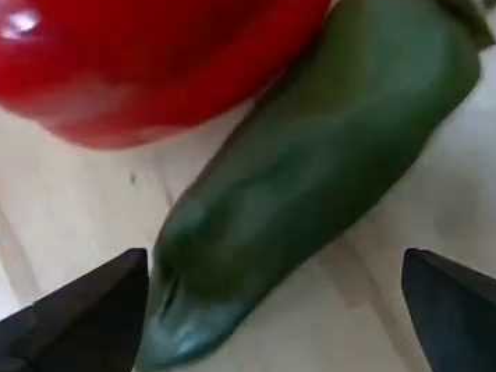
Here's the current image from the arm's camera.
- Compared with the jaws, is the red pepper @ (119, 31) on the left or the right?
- Hmm, left.
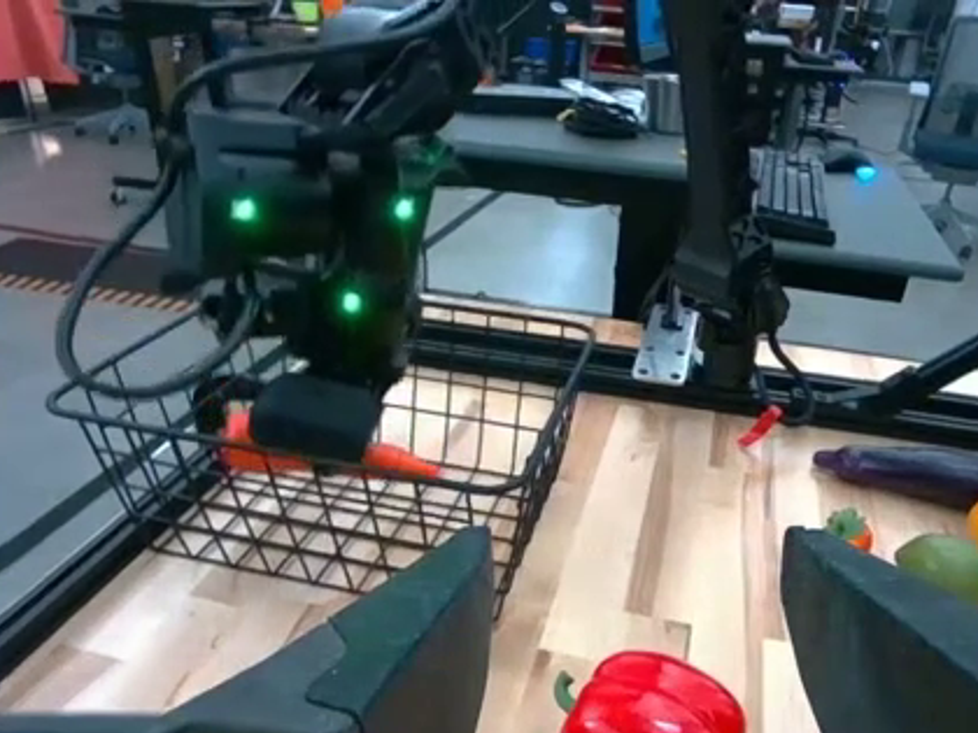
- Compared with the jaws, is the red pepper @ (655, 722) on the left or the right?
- Hmm, right.
